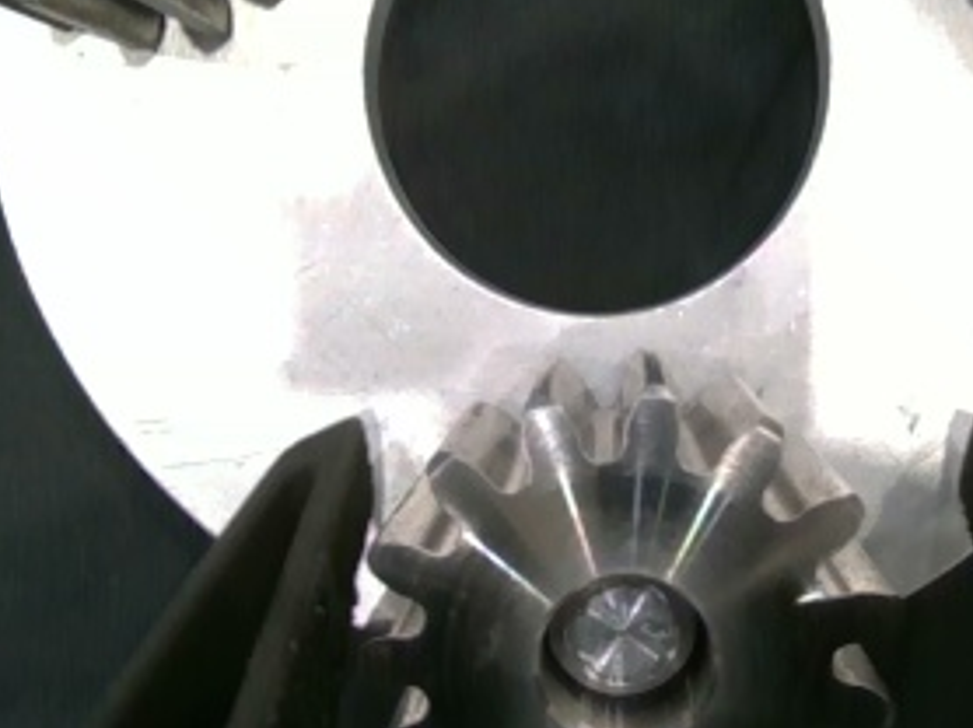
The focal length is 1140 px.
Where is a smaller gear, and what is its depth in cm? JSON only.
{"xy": [635, 603], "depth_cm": 10.7}
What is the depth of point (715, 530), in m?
0.104
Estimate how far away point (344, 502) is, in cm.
11.0
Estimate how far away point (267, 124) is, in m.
0.125
